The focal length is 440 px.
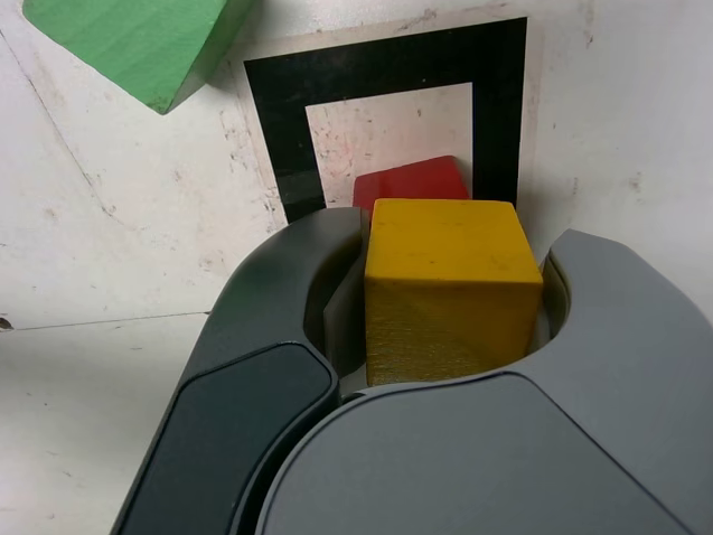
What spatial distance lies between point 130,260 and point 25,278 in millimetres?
55

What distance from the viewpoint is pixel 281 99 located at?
0.155m

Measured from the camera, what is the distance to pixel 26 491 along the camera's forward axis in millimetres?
317

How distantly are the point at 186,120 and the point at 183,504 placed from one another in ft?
0.459

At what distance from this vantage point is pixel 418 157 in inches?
6.55

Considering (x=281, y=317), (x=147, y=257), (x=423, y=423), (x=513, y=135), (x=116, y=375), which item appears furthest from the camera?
(x=116, y=375)

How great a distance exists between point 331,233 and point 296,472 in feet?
0.189

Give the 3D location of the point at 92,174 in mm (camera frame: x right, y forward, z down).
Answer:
(-105, 172, -37)

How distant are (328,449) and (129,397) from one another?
24.1 centimetres

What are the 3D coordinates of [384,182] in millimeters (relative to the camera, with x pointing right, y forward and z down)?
(10, 163, -32)

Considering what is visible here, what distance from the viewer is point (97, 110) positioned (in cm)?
15.7

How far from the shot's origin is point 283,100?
155 millimetres

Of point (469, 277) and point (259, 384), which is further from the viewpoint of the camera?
point (469, 277)

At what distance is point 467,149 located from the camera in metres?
0.164

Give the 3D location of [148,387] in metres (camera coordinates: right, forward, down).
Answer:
(-0.119, 0.248, 0.069)

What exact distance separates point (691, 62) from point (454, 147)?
81 millimetres

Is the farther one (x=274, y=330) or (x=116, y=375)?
(x=116, y=375)

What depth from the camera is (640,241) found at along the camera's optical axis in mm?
186

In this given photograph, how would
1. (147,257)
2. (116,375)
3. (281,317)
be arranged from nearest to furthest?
1. (281,317)
2. (147,257)
3. (116,375)

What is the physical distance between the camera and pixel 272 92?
153mm

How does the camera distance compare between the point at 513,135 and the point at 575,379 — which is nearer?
the point at 575,379

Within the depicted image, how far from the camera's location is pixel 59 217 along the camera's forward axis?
0.603 ft
